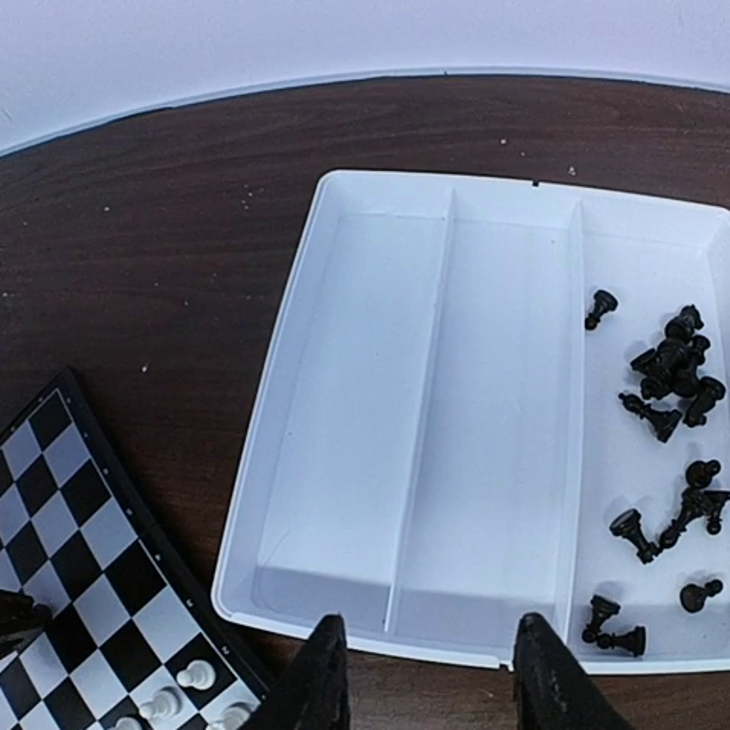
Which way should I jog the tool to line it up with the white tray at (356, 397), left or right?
left
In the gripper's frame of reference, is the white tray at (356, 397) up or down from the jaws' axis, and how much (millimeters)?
down 48
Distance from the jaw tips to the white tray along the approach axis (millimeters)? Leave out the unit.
195
